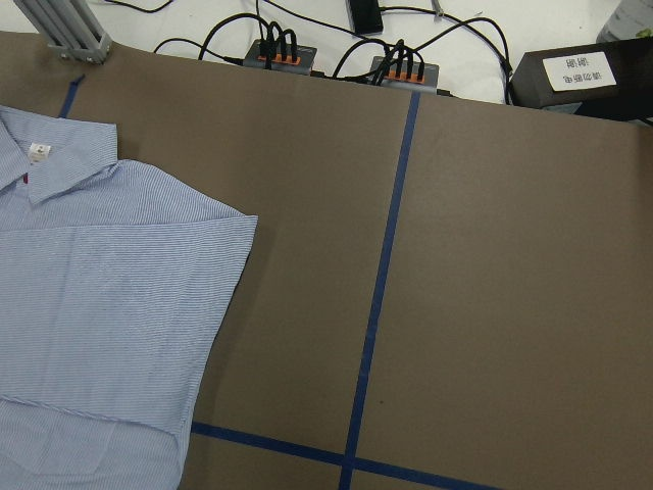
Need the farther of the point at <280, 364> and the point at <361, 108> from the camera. The point at <361, 108>.
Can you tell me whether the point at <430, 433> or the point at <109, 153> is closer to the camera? The point at <430, 433>.
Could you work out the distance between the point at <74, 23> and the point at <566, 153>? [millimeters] About 552 mm.
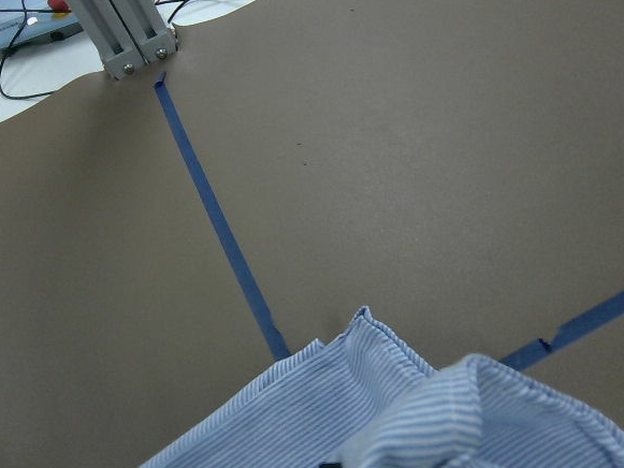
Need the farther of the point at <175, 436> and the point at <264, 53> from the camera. The point at <264, 53>.
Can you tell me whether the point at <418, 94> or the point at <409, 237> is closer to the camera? The point at <409, 237>.
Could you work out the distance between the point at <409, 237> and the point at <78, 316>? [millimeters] About 225 mm.
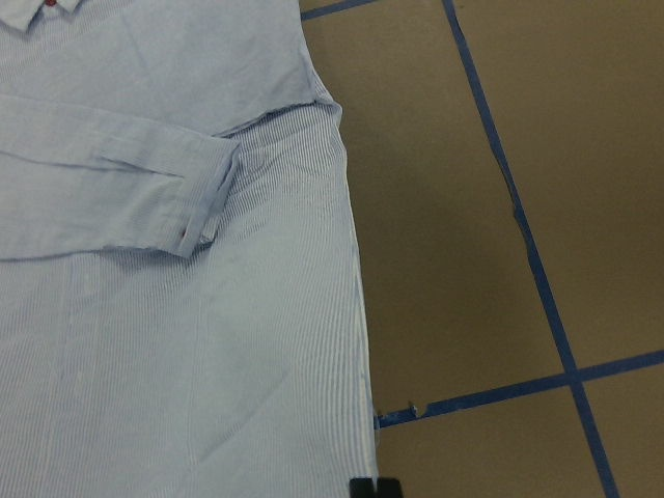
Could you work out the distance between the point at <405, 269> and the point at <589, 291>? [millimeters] About 152 mm.
